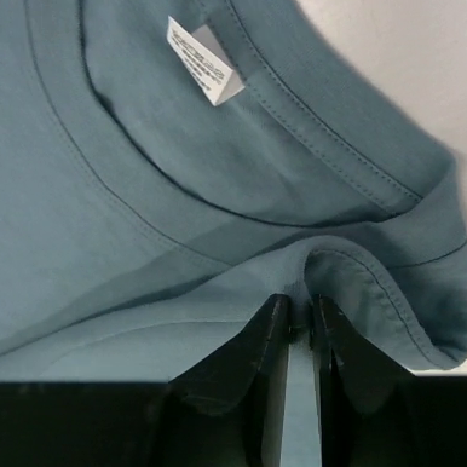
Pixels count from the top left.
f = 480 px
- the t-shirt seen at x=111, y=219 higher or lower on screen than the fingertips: higher
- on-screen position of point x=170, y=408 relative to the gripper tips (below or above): below
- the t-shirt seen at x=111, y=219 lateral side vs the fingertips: left
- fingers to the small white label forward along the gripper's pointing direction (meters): 0.069
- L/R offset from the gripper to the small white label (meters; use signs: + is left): +0.034
